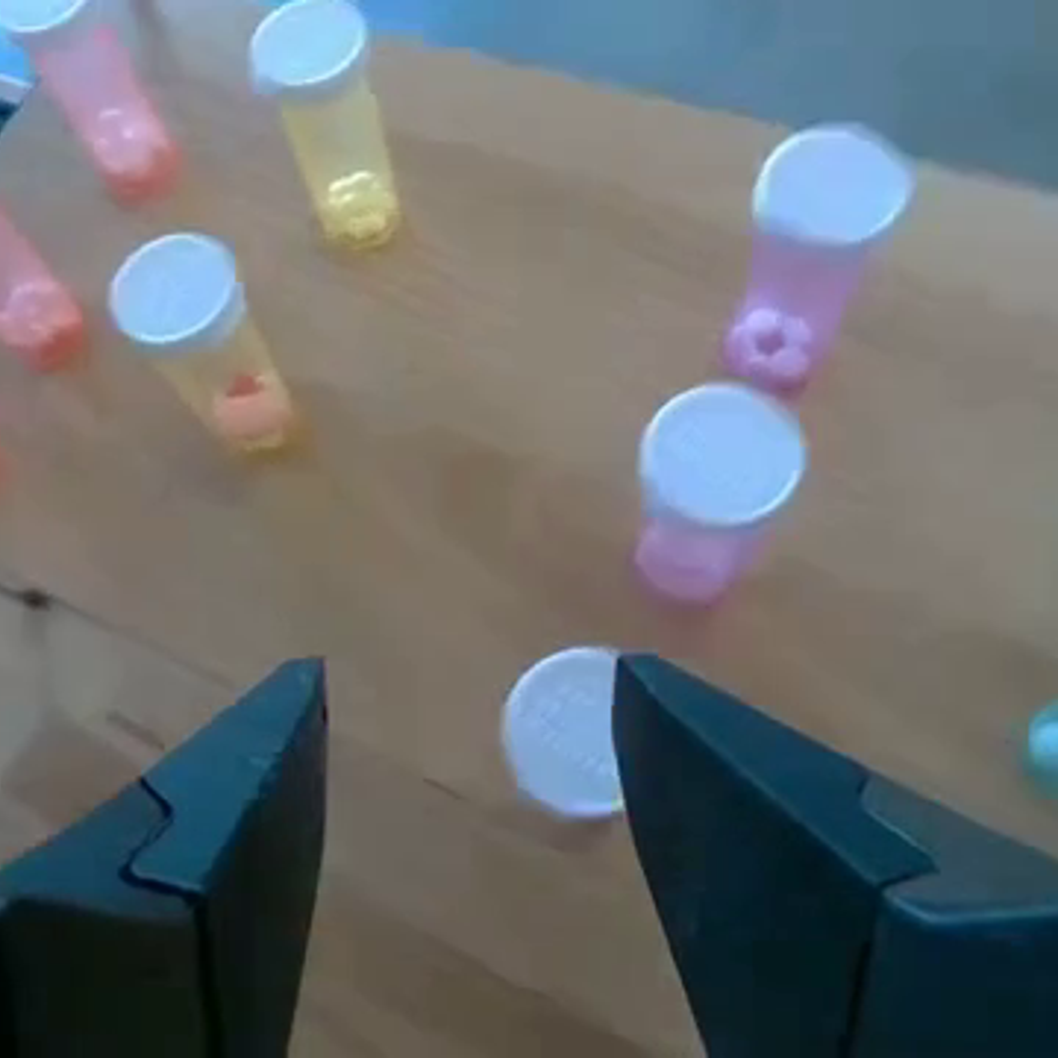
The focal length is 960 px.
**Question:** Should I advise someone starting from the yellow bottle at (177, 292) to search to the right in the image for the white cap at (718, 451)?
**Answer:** yes

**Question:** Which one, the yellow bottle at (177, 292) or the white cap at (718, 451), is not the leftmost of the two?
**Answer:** the white cap

